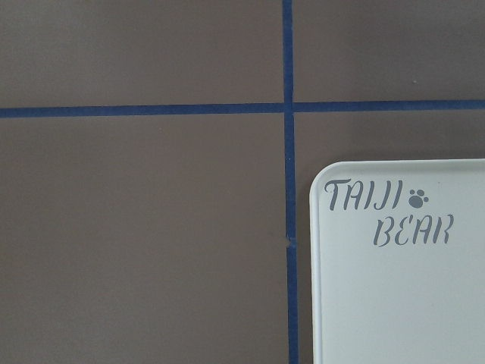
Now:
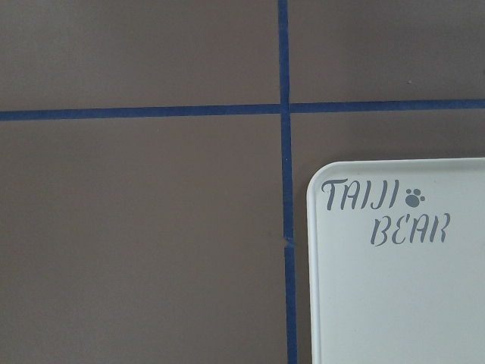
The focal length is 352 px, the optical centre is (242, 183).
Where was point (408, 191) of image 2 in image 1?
[412, 192]
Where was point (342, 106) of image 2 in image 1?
[346, 106]
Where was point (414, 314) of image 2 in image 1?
[417, 315]
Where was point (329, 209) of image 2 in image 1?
[332, 209]
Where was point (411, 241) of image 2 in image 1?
[414, 242]
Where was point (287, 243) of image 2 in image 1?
[289, 243]
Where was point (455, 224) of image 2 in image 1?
[458, 225]
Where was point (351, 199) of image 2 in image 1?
[354, 200]
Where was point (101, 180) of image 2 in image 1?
[103, 178]
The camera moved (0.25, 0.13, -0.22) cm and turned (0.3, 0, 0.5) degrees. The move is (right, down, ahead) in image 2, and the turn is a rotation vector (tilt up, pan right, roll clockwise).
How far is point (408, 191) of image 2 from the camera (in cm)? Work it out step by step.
In image 1: (412, 192)
Lens distortion: small
Corrected for the turn = (412, 192) rotated by (-0.3, 0, -0.5) degrees = (412, 192)
Shift in x = 412 - 408 = 4 px, too small to triangulate
Depth by eye ≈ 35.7 cm
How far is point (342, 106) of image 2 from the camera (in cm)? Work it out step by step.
In image 1: (346, 106)
Lens distortion: small
Corrected for the turn = (346, 106) rotated by (-0.3, 0, -0.5) degrees = (345, 107)
Shift in x = 345 - 342 = 3 px, too small to triangulate
Depth by eye ≈ 35.9 cm
